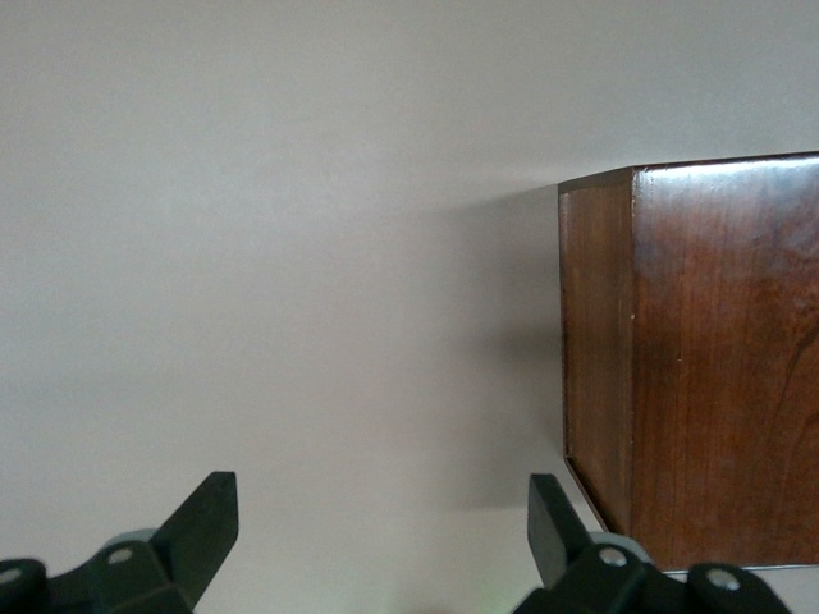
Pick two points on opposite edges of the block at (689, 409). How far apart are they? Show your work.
True span ≈ 33.5 cm
Edge pixels: (689, 163), (689, 564)
Span in the image = 564 - 163 = 401 px
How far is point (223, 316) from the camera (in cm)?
61.3
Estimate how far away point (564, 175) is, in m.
0.571
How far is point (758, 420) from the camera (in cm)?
39.8
